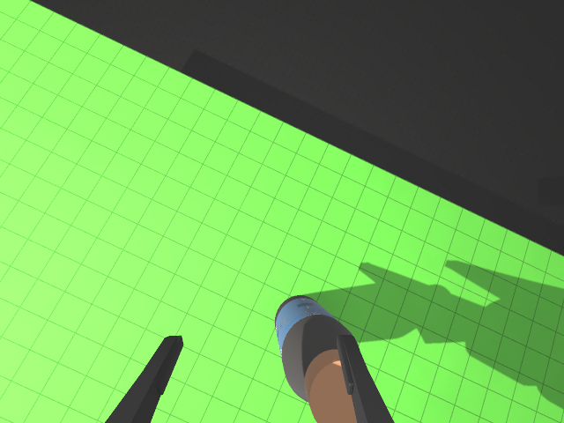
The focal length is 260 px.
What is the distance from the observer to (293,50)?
3.851 ft

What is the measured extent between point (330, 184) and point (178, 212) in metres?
0.15

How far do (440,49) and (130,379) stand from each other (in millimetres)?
1635

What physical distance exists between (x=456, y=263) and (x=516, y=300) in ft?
0.22

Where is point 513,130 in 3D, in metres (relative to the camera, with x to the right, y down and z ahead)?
(1.080, -0.376, 1.209)

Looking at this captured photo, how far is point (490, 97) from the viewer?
1.23m

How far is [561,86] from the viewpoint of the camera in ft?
4.17

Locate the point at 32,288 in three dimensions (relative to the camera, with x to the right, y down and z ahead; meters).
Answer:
(-0.210, 0.065, 0.218)

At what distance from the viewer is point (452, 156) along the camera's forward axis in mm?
1162

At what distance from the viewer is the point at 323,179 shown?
254mm

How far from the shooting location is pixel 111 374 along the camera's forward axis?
8.39 inches

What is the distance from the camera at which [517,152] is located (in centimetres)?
119.3

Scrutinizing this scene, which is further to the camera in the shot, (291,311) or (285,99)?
(285,99)

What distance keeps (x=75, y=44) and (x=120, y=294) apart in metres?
0.24

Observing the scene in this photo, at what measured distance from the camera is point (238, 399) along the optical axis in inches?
8.60

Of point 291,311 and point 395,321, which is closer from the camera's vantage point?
point 291,311

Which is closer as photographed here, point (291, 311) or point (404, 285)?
point (291, 311)
